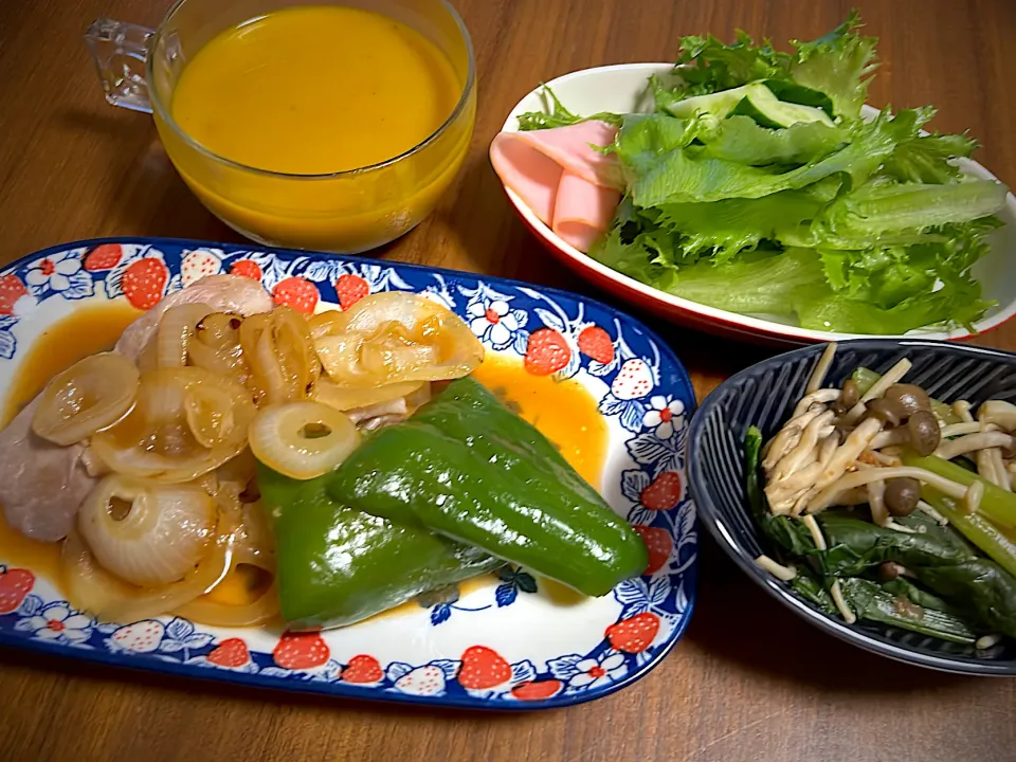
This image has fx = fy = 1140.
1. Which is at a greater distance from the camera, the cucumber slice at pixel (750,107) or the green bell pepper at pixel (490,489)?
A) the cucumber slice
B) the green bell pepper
A) the cucumber slice
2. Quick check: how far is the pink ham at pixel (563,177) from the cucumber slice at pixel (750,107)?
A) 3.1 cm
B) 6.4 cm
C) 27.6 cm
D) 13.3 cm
B) 6.4 cm
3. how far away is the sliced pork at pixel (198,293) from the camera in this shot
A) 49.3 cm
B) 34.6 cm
B) 34.6 cm
